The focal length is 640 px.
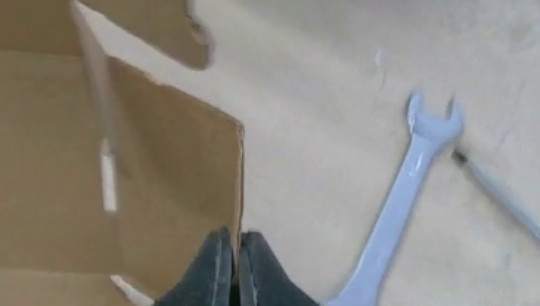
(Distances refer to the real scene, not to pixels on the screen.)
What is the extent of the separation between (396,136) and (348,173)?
4.1 centimetres

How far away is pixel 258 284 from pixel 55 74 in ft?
0.346

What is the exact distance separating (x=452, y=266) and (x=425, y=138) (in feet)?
0.243

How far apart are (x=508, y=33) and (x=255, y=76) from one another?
0.606 ft

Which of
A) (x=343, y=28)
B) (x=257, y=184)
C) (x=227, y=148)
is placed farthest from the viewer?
(x=343, y=28)

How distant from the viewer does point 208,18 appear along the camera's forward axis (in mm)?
386

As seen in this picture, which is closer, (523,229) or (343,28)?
(523,229)

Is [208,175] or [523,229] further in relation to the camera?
[523,229]

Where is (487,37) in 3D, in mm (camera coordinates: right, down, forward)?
(145, -77, 428)

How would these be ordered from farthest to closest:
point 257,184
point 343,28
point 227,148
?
point 343,28, point 257,184, point 227,148

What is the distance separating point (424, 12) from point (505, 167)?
0.388 ft

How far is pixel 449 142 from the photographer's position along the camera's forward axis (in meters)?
0.373

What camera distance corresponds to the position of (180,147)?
167mm

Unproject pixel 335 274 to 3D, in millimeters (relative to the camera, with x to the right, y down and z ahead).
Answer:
(32, 59, 322)

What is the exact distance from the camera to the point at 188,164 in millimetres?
168

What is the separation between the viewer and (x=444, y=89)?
0.397m

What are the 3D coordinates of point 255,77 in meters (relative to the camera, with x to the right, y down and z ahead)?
(-0.008, -0.044, 0.371)

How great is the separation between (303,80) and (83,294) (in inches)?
7.68

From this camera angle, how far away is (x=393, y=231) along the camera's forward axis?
0.336 m

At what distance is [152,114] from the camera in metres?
0.170

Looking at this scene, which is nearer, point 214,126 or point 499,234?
point 214,126

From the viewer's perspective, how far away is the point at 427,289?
0.329 meters

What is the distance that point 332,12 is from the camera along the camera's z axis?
40.9 centimetres
